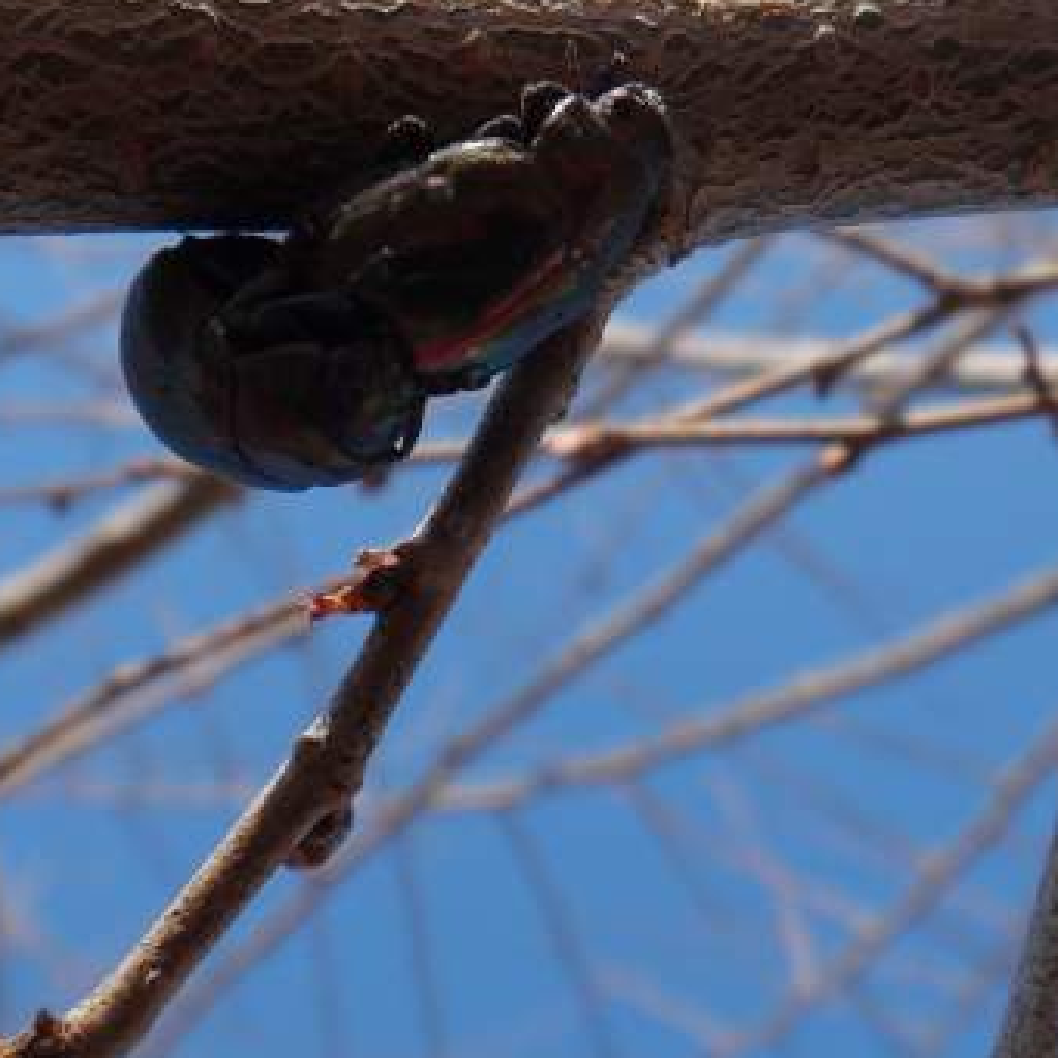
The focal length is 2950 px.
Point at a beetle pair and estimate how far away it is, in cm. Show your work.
Location: (395, 290)
Edge pixels: (147, 420), (668, 141)
Size in pixels = √((668 − 147)² + (420 − 141)²) = 591 px
Actual size ≈ 1.6 cm
Distance from the camera = focal length × actual size / size in pixels = 2950 × 1.6 / 591 = 8.0 cm
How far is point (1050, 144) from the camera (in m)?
0.089
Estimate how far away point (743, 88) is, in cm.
8.6
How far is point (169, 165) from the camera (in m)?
0.082
